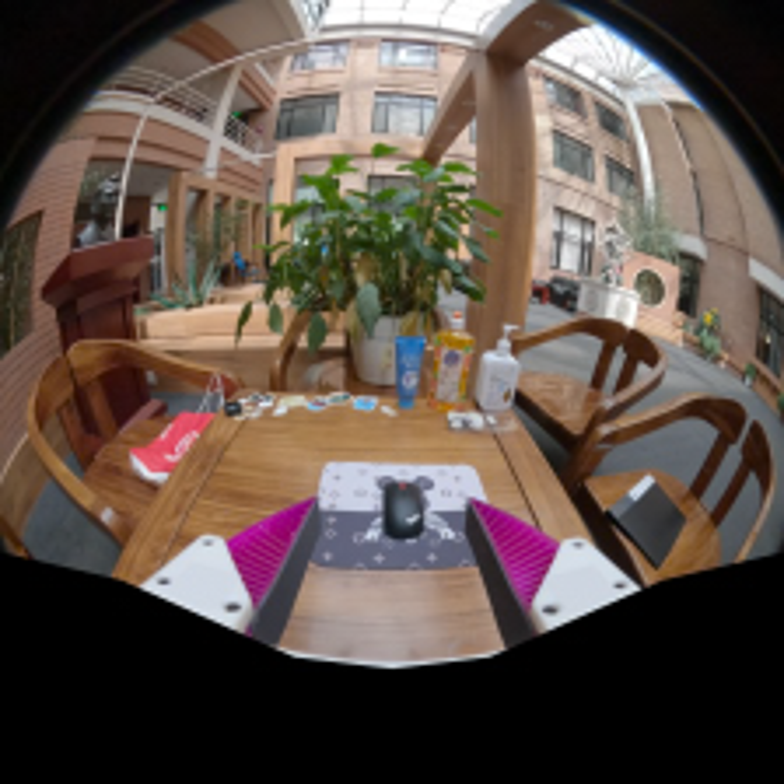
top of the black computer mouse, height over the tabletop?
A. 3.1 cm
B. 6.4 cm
A. 3.1 cm
